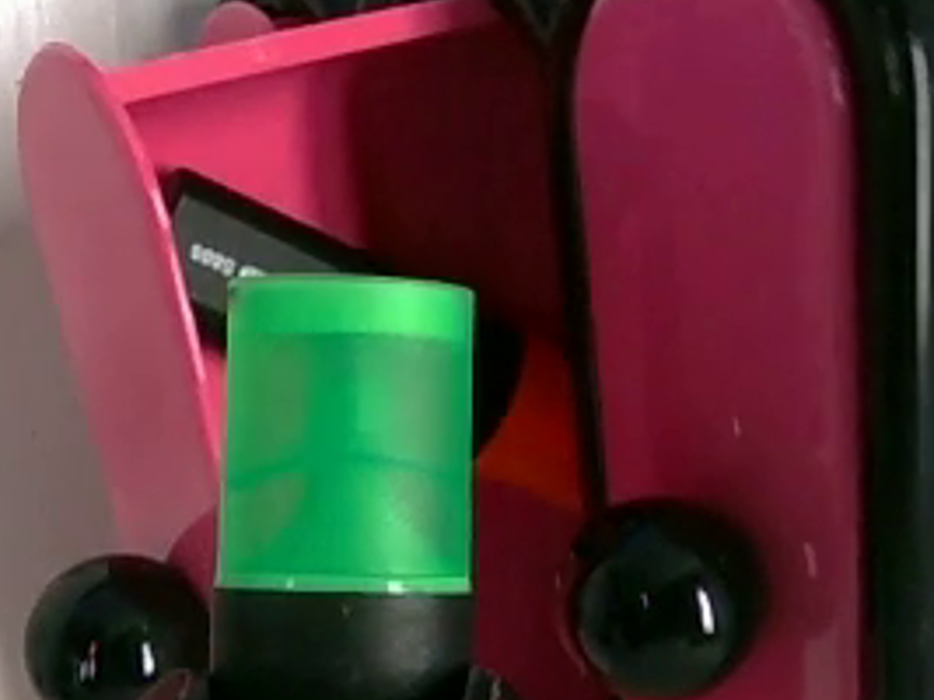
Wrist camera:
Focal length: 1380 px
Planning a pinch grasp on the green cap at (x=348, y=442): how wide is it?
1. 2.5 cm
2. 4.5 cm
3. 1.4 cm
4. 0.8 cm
1.

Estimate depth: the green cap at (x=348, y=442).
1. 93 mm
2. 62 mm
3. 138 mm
3.

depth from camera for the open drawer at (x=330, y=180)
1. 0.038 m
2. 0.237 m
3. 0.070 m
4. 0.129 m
2.

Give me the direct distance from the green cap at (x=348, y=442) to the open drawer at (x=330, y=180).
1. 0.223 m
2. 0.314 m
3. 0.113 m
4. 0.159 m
3.

